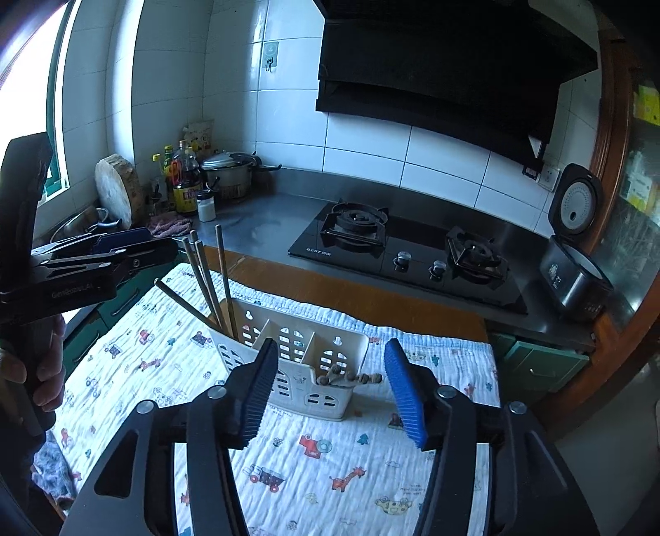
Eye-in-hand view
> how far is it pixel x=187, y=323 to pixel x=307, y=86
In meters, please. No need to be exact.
0.96 meters
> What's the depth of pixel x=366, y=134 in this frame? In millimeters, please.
871 millimeters
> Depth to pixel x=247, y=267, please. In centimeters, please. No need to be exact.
62 centimeters
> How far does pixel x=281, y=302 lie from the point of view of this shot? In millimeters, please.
528 millimeters
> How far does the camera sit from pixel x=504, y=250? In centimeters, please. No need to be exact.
91 centimeters
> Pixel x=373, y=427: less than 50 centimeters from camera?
Yes
